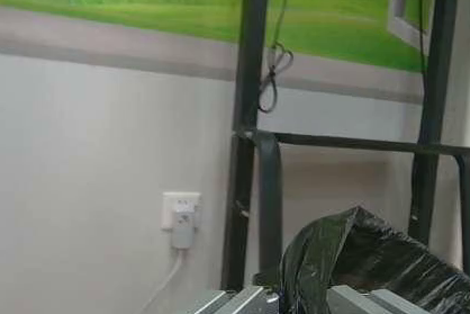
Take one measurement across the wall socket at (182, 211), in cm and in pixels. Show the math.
True size ≈ 8.2 cm
Edges: (162, 211), (199, 211)
Apparent size = 199 − 162 = 37 px
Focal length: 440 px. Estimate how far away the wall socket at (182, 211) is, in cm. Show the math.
Depth = focal length × true size ÷ apparent size = 440 × 8.2 ÷ 37 = 97.5 cm
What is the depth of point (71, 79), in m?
0.880
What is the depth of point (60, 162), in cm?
89.4
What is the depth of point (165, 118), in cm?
96.7
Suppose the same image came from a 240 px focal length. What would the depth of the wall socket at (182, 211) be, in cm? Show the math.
Depth = focal length × true size ÷ apparent size = 240 × 8.2 ÷ 37 = 53.2 cm
